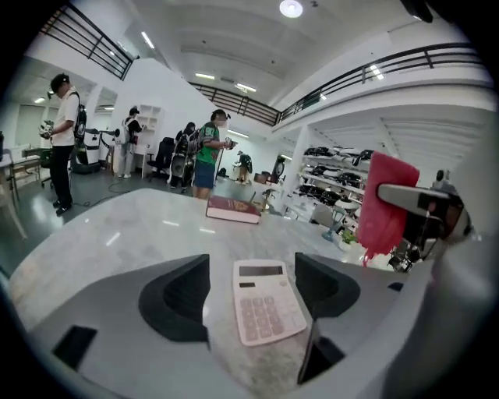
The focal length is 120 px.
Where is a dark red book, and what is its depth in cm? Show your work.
Location: (231, 208)
Opposite edges: (206, 205), (259, 214)
Apparent size = sqrt((259 - 206)^2 + (214 - 205)^2) = 54 px
Actual size: about 21.5 cm
Depth = focal length * actual size / apparent size = 120 * 21.5 / 54 = 47.8 cm
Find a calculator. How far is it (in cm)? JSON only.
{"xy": [265, 301], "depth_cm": 16.4}
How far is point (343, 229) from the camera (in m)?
1.248
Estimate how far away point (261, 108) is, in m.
4.222
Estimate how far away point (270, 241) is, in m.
0.398
